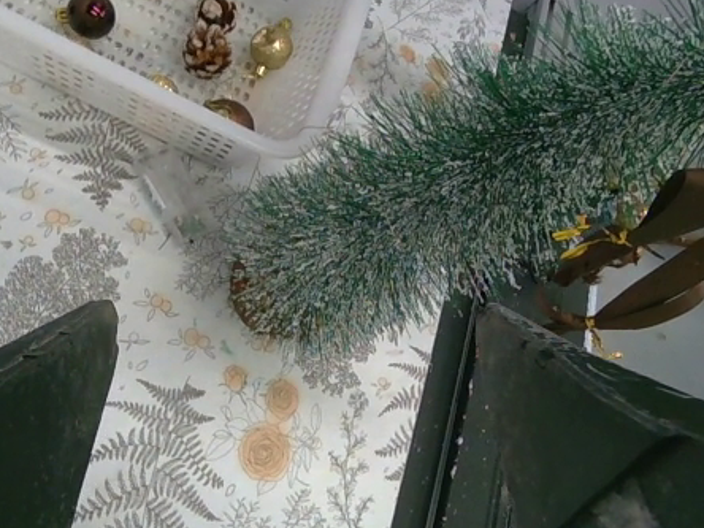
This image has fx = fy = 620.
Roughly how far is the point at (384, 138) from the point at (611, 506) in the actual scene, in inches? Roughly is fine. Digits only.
10
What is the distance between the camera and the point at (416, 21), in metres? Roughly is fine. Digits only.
0.69
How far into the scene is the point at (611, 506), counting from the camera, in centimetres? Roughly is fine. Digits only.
9
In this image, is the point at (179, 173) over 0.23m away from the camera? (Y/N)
Y
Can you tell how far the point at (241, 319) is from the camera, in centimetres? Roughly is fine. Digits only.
47
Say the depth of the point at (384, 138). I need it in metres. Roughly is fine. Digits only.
0.32
